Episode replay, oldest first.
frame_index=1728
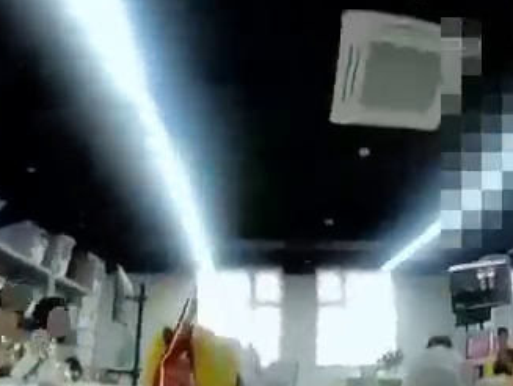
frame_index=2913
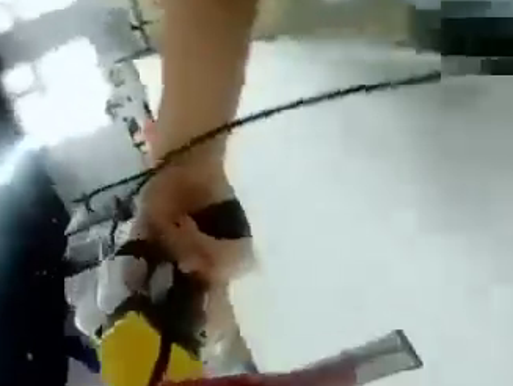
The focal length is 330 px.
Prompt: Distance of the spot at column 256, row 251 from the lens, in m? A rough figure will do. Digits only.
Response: 0.7

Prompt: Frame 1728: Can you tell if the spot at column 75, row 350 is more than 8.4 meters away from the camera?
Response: No

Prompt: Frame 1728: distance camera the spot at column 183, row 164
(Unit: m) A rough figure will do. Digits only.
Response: 3.1

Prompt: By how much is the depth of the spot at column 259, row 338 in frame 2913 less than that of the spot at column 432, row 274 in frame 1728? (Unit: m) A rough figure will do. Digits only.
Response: 4.3

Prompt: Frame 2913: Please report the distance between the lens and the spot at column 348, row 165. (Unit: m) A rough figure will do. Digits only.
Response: 0.3

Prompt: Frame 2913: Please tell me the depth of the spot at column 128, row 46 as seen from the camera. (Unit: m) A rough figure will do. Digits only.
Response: 3.7

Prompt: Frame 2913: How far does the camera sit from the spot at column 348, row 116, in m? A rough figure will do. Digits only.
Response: 0.3

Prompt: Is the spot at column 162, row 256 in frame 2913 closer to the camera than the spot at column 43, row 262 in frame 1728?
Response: Yes

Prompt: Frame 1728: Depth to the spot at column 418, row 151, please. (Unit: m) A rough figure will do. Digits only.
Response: 2.9

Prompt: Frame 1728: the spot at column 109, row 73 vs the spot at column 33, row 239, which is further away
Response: spot at column 33, row 239

